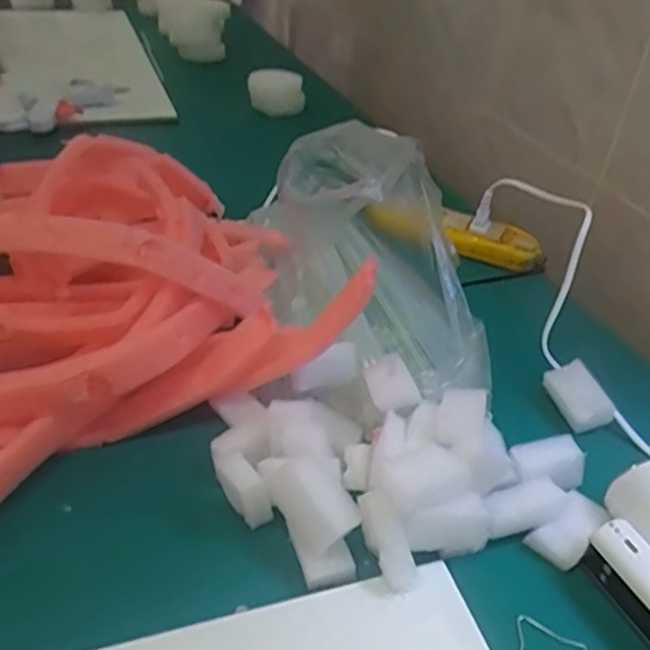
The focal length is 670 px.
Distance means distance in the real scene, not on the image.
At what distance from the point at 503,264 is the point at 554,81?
1.019ft

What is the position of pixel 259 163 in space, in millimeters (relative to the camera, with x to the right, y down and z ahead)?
(-97, -237, 979)

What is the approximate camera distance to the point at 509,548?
1.364 feet

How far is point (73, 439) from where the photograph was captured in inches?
17.63

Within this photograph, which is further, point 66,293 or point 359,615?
point 66,293

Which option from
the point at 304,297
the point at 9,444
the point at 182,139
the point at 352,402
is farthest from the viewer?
the point at 182,139

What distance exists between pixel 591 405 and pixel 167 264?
32.7cm

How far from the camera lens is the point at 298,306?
20.97 inches

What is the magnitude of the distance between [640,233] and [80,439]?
63.0cm

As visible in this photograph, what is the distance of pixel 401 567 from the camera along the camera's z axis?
38.0 centimetres

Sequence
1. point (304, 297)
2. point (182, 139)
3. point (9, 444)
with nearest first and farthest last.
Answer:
point (9, 444), point (304, 297), point (182, 139)

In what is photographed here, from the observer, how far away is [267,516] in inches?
16.30

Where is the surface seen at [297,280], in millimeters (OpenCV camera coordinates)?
(-23, -37, 550)

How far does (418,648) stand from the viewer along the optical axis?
0.353 meters

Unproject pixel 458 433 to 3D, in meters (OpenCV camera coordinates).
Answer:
(0.081, 0.066, 0.406)

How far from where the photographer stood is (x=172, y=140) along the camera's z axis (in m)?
0.941

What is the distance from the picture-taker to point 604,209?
78.8cm

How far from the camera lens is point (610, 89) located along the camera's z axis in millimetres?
740

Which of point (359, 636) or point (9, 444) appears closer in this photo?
point (359, 636)

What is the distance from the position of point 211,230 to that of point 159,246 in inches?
3.98

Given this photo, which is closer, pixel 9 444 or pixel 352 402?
pixel 9 444

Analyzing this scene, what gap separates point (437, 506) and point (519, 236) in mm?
388

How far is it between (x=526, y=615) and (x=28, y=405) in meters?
0.327
